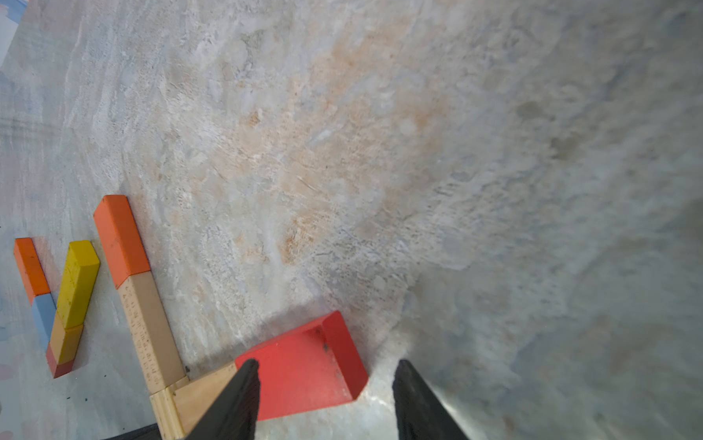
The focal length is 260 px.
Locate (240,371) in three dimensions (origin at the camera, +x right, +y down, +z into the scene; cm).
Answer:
(-3.7, 4.6, 8.3)

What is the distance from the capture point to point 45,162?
272 millimetres

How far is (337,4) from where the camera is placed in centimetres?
10.6

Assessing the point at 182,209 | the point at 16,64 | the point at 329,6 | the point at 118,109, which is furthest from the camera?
the point at 16,64

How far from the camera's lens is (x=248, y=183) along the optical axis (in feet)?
0.438

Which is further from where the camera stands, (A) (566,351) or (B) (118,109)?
(B) (118,109)

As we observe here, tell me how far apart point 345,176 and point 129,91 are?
18.6 centimetres

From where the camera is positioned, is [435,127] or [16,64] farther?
[16,64]

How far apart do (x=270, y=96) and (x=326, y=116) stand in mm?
34

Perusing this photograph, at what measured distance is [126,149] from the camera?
0.613 feet

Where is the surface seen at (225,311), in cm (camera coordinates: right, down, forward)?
(-7.5, 5.0, 14.9)

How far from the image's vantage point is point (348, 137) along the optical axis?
0.353ft

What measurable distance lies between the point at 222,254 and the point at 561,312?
150 millimetres

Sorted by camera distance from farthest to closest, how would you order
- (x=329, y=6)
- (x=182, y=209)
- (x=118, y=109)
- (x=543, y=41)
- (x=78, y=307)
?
1. (x=78, y=307)
2. (x=118, y=109)
3. (x=182, y=209)
4. (x=329, y=6)
5. (x=543, y=41)

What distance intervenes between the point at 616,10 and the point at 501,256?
6.4cm

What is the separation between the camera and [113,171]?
198mm

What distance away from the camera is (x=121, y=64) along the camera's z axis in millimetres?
182

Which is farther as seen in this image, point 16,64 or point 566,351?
point 16,64

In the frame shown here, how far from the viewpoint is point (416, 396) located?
0.075 meters

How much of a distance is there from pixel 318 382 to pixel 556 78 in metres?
0.123

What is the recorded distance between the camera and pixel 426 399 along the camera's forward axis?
74mm

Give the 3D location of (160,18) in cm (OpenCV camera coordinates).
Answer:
(-12.0, -11.8, 15.7)

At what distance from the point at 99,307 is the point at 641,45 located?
0.370 meters
